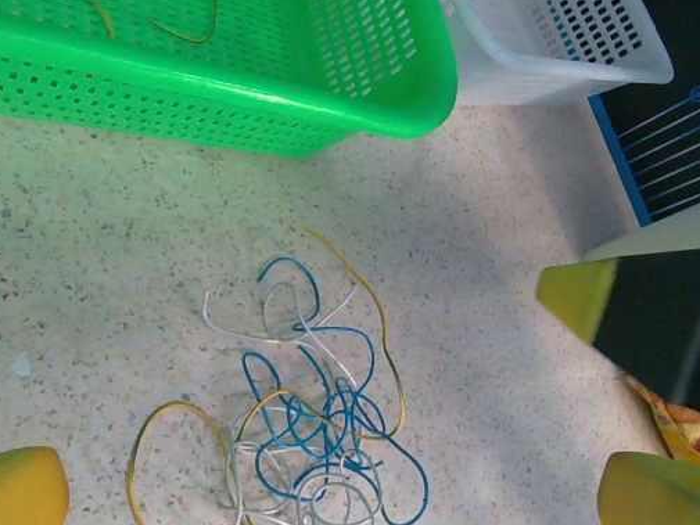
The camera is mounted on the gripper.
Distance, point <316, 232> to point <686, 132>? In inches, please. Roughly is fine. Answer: It comes to 21 in.
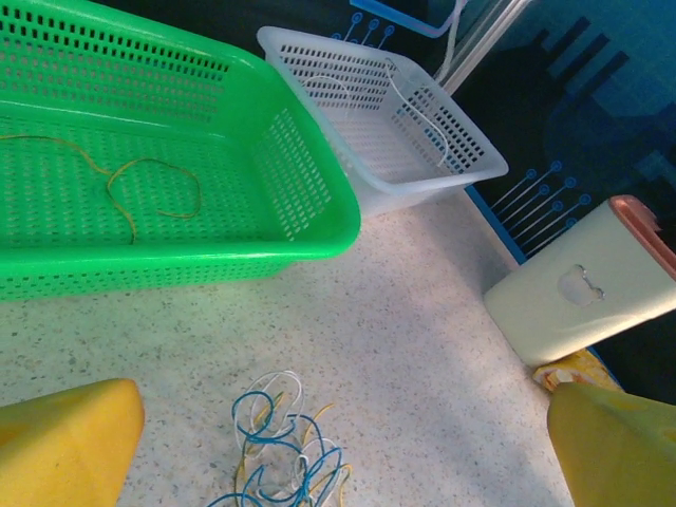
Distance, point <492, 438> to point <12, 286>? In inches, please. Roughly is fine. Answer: It comes to 17 in.
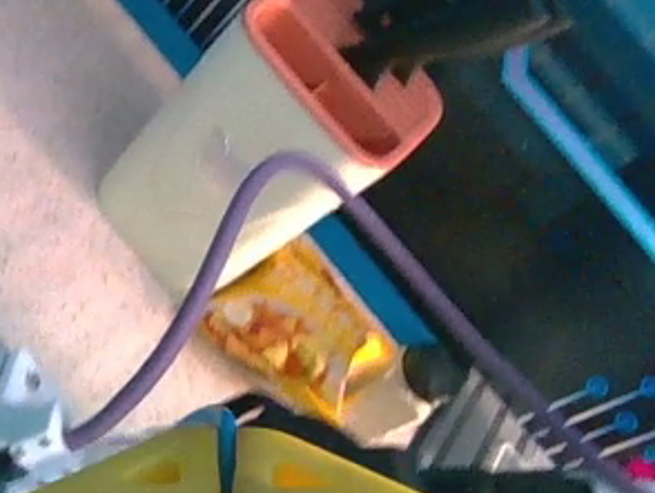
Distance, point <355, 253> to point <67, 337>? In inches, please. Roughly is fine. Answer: It comes to 13 in.
